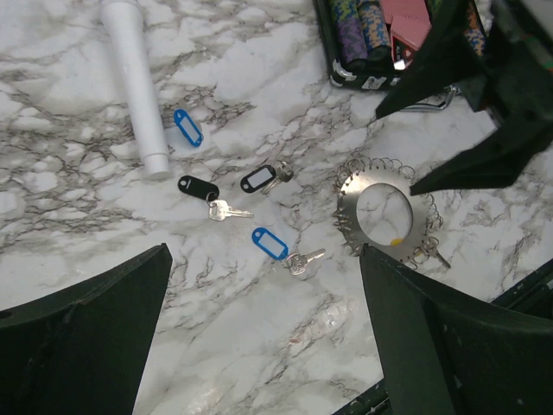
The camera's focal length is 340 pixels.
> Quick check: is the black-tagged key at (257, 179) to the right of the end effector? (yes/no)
No.
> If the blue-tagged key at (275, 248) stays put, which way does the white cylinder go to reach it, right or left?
right
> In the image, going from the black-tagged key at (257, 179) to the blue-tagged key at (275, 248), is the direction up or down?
down
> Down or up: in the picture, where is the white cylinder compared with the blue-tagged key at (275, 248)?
up
